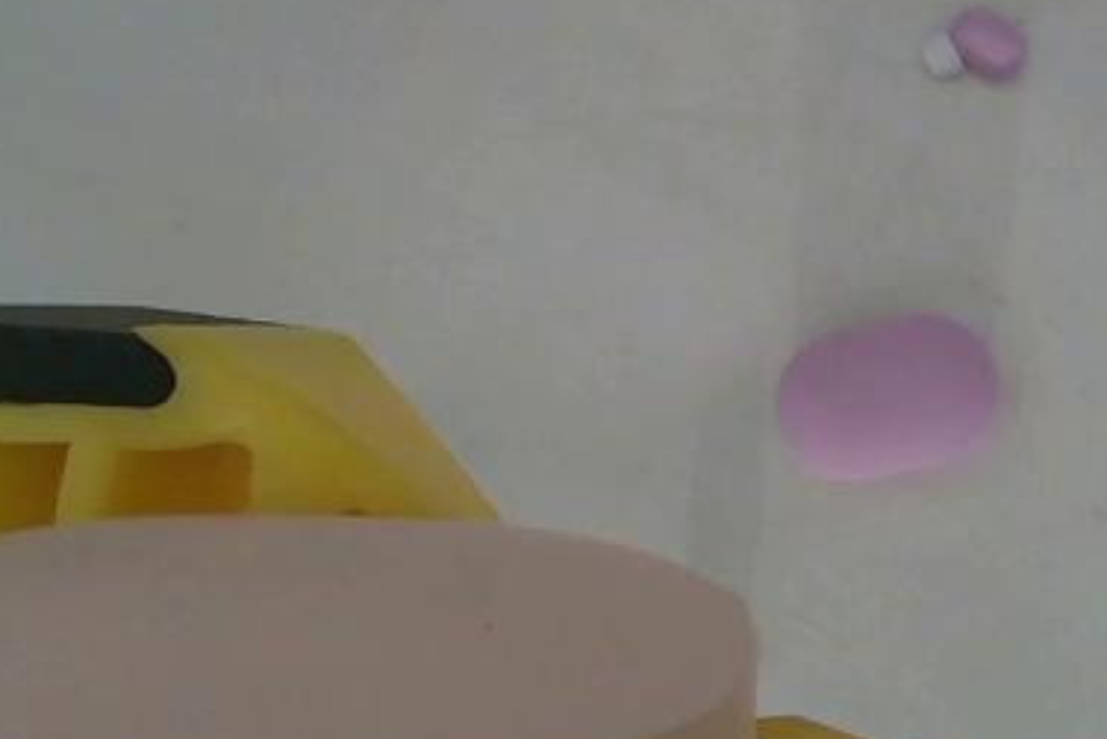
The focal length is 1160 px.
Prompt: Shifting my gaze from the lid to the purple earbud near (984, 42) in this shot, do my eyes move right or left? Answer in JSON.
Response: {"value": "right"}

Prompt: In the horizontal range covered by the lid and the purple earbud near (984, 42), is the purple earbud near (984, 42) at the left or right end? Answer in JSON.
Response: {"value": "right"}

Prompt: Suppose a depth sensor read the lid as exactly as far away as the purple earbud near (984, 42), and the reading for the purple earbud near (984, 42) was accurate. Was the reading for the lid too high or too low? Answer in JSON.
Response: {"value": "too high"}

Prompt: If the purple earbud near (984, 42) and the lid swapped places, would the purple earbud near (984, 42) end up farther from the camera than it is now? Answer in JSON.
Response: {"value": "no"}

